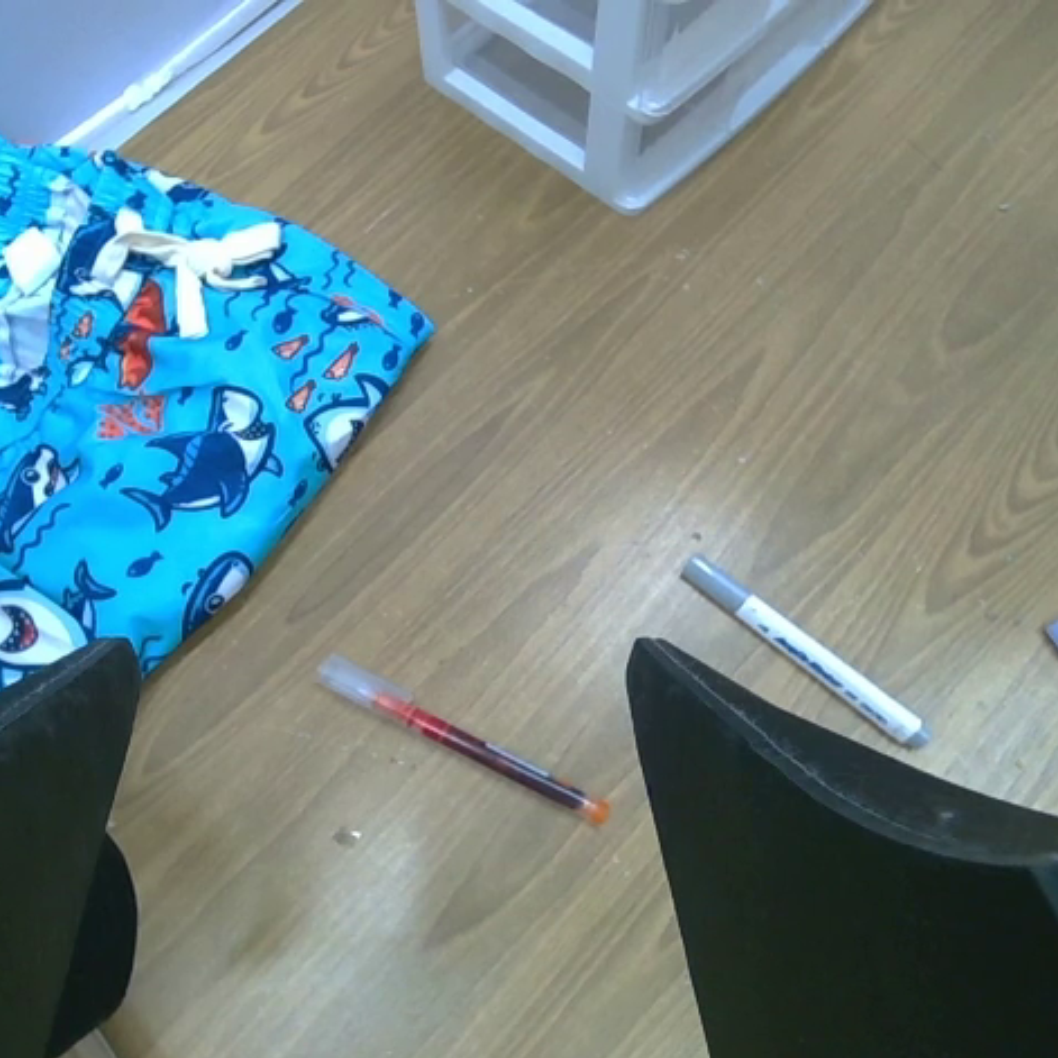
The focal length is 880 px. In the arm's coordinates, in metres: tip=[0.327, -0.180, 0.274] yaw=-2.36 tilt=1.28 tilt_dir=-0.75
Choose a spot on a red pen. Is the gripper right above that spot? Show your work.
Red pen: at (338, 672)
Going straight down, the gripper lands at: (470, 821)
Gap right in the image: about -0.059 m
Gap up in the image: about 0.066 m
Image right, in the arm's axes = (cos(yaw), sin(yaw)) = (cos(-2.36), sin(-2.36)) = (-0.710, -0.704)
Image up, in the arm's axes = (-sin(yaw), cos(yaw)) = (0.704, -0.710)
Move = gap right * image right + gap up * image up = -0.059 * (-0.710, -0.704) + 0.066 * (0.704, -0.710) = (0.088, -0.005) m
New position = tip + move = (0.327, -0.180) + (0.088, -0.005) = (0.415, -0.185) m
Length of the move = sqrt(0.088^2 + (-0.005)^2) = 0.088 m
Lined up (within 0.02 m)? 0.088 >= 0.02, so no
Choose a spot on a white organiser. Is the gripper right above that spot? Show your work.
White organiser: at (623, 90)
Going straight down, the gripper lands at: (470, 821)
Gap right in the image: about 0.085 m
Gap up in the image: about 0.321 m
Image right, in the arm's axes = (cos(yaw), sin(yaw)) = (cos(-2.36), sin(-2.36)) = (-0.710, -0.704)
Image up, in the arm's axes = (-sin(yaw), cos(yaw)) = (0.704, -0.710)
Move = gap right * image right + gap up * image up = 0.085 * (-0.710, -0.704) + 0.321 * (0.704, -0.710) = (0.166, -0.288) m
New position = tip + move = (0.327, -0.180) + (0.166, -0.288) = (0.493, -0.468) m
Length of the move = sqrt(0.166^2 + (-0.288)^2) = 0.332 m
Lined up (within 0.02 m)? 0.332 >= 0.02, so no
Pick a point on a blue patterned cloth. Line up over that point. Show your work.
Blue patterned cloth: at (68, 436)
Going straight down, the gripper lands at: (470, 821)
Gap right in the image: about -0.194 m
Gap up in the image: about 0.182 m
Image right, in the arm's axes = (cos(yaw), sin(yaw)) = (cos(-2.36), sin(-2.36)) = (-0.710, -0.704)
Image up, in the arm's axes = (-sin(yaw), cos(yaw)) = (0.704, -0.710)
Move = gap right * image right + gap up * image up = -0.194 * (-0.710, -0.704) + 0.182 * (0.704, -0.710) = (0.266, 0.007) m
New position = tip + move = (0.327, -0.180) + (0.266, 0.007) = (0.593, -0.173) m
Length of the move = sqrt(0.266^2 + 0.007^2) = 0.266 m
Lined up before moving (within 0.02 m)? 0.266 >= 0.02, so no
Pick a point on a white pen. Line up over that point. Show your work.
White pen: at (704, 573)
Going straight down, the gripper lands at: (470, 821)
Gap right in the image: about 0.109 m
Gap up in the image: about 0.106 m
Image right, in the arm's axes = (cos(yaw), sin(yaw)) = (cos(-2.36), sin(-2.36)) = (-0.710, -0.704)
Image up, in the arm's axes = (-sin(yaw), cos(yaw)) = (0.704, -0.710)
Move = gap right * image right + gap up * image up = 0.109 * (-0.710, -0.704) + 0.106 * (0.704, -0.710) = (-0.003, -0.152) m
New position = tip + move = (0.327, -0.180) + (-0.003, -0.152) = (0.324, -0.332) m
Length of the move = sqrt((-0.003)^2 + (-0.152)^2) = 0.152 m
Lined up before moving (within 0.02 m)? 0.152 >= 0.02, so no
